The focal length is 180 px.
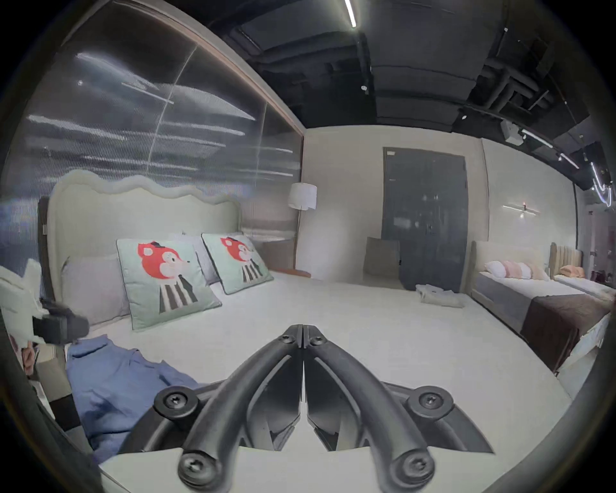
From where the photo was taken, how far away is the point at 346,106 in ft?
8.662

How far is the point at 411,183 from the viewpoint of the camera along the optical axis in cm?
241.5

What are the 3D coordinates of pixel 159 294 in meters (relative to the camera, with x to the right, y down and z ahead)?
(-0.561, 0.179, 0.526)

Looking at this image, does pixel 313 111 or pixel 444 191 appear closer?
pixel 444 191

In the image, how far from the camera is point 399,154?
2428mm

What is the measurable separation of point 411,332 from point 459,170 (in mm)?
2952

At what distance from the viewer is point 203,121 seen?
1101 mm

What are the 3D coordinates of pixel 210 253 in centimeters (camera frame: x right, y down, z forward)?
(-57.2, 3.3, 97.5)

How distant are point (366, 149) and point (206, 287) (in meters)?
2.946

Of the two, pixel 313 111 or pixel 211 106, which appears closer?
pixel 211 106

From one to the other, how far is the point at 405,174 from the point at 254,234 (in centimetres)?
237.4

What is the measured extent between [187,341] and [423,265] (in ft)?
9.687

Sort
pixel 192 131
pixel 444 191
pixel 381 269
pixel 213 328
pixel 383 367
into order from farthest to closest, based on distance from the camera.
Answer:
pixel 444 191
pixel 381 269
pixel 192 131
pixel 213 328
pixel 383 367

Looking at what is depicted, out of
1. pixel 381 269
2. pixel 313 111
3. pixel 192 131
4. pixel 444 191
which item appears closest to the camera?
pixel 192 131

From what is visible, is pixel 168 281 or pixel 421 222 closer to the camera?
pixel 168 281

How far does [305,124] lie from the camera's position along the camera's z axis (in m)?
2.955

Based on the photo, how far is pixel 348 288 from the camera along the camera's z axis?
3.858 feet

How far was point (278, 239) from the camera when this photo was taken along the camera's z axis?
2.490 m

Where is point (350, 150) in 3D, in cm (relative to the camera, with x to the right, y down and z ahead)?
(70.2, -160.1, 270.0)

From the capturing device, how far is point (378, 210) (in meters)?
2.630

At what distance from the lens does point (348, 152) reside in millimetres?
2713

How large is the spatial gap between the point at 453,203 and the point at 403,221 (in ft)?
3.026

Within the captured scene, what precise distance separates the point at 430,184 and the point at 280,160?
229.6 cm
